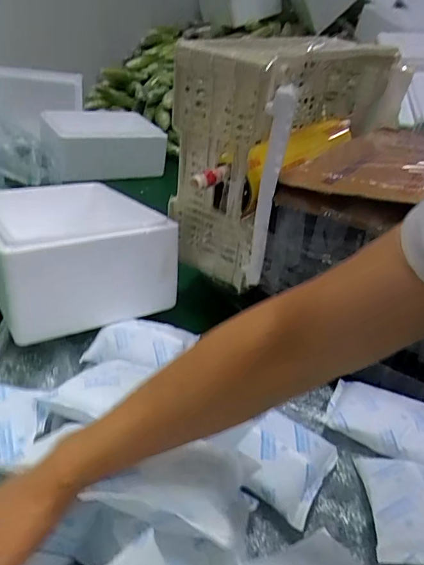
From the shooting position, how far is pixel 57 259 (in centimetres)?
61.5

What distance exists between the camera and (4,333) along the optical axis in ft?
2.213

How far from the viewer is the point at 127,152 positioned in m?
1.443

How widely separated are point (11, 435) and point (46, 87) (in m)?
1.442

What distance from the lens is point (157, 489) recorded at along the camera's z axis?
14.02 inches

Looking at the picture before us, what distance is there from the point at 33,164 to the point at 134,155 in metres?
0.323

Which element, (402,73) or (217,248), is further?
(402,73)

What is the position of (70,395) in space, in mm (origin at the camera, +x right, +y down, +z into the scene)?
(-164, 132, 522)

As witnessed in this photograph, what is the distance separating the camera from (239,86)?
65.1 cm

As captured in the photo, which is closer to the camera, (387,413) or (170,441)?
(170,441)

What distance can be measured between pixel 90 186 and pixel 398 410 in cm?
68.8

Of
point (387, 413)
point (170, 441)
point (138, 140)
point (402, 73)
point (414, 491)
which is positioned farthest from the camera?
point (138, 140)

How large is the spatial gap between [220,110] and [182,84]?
6.8 cm

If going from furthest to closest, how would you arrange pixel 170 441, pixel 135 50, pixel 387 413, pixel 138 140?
pixel 135 50 → pixel 138 140 → pixel 387 413 → pixel 170 441

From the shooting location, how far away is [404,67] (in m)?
0.893

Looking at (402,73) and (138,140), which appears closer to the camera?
(402,73)

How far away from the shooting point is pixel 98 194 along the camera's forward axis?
86.0 cm

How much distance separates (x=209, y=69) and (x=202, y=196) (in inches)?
7.31

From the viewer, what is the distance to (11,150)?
125.0 cm

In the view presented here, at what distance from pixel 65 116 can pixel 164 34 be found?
1091 millimetres

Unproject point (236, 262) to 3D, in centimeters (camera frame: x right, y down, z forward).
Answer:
(3.9, -3.3, 72.4)

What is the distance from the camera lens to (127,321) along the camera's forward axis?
70.6 centimetres

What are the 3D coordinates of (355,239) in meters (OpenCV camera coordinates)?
(0.186, -0.056, 0.579)
